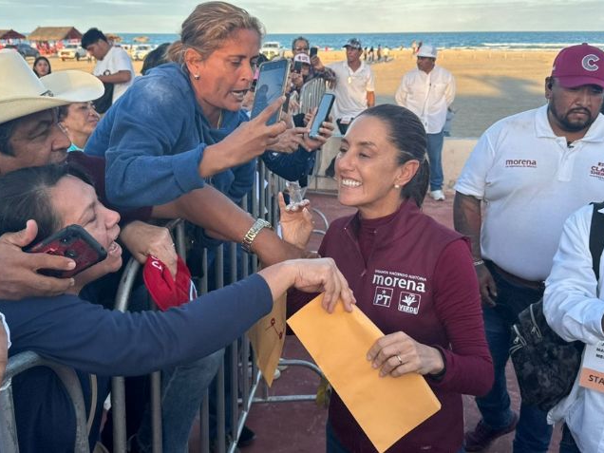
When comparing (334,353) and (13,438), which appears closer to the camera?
(13,438)

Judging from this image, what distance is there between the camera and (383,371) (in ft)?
6.74

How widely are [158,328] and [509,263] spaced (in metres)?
2.38

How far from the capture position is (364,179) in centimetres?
249

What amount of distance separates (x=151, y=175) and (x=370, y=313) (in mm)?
972

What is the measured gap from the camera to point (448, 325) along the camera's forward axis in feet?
7.52

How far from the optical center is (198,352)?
1.80 metres

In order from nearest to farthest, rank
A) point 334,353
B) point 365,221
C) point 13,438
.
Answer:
point 13,438, point 334,353, point 365,221

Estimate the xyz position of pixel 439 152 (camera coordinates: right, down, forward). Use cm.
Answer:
(220, -119, 1014)

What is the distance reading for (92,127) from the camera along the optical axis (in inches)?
193

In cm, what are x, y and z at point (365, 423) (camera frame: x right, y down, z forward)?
(21, 65, 211)

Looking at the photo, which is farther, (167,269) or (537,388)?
(537,388)

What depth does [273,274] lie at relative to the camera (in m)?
1.98

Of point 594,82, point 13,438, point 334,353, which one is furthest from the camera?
point 594,82

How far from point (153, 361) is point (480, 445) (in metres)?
2.86

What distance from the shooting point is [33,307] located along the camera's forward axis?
5.51 ft

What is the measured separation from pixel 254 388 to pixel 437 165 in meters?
6.60

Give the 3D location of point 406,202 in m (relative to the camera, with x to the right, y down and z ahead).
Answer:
(0.42, -0.10, 2.56)

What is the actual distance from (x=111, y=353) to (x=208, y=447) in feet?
4.78

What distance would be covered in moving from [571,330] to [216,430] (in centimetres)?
199

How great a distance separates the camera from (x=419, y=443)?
2.34m

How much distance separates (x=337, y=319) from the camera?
6.86ft

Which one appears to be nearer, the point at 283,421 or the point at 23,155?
the point at 23,155
